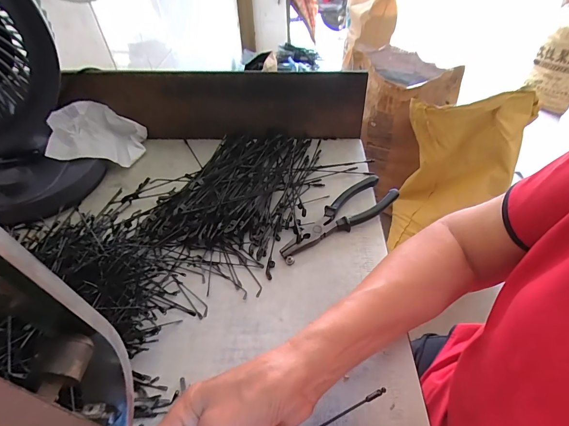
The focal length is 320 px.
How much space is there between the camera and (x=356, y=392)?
0.937ft

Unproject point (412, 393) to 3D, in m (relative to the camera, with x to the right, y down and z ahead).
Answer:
(0.115, 0.163, 0.279)

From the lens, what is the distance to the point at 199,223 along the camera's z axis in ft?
1.324

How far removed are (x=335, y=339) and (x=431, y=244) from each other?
0.135 meters

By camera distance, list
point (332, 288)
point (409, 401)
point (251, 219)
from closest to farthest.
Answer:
point (409, 401), point (332, 288), point (251, 219)

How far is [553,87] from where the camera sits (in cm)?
210.0

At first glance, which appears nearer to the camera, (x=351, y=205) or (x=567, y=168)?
(x=567, y=168)

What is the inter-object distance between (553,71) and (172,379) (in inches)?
111.34

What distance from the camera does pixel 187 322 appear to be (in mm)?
342

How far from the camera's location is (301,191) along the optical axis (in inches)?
18.49

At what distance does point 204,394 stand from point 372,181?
0.340 meters

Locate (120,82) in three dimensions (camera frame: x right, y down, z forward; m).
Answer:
(-0.245, -0.198, 0.513)

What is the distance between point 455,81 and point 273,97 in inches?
33.51

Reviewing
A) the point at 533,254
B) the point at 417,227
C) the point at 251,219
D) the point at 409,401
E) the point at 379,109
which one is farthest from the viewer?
the point at 417,227

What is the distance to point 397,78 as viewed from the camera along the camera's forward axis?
123.8 centimetres

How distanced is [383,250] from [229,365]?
0.702 ft

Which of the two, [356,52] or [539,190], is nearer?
[539,190]

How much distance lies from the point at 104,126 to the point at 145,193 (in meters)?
0.150

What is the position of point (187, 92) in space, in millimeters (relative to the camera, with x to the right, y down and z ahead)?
(-148, -186, 512)

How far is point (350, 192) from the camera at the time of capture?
0.445m

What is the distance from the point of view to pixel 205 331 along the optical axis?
1.097ft

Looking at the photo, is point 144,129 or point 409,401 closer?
point 409,401

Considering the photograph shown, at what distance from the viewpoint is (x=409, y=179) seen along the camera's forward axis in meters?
1.107
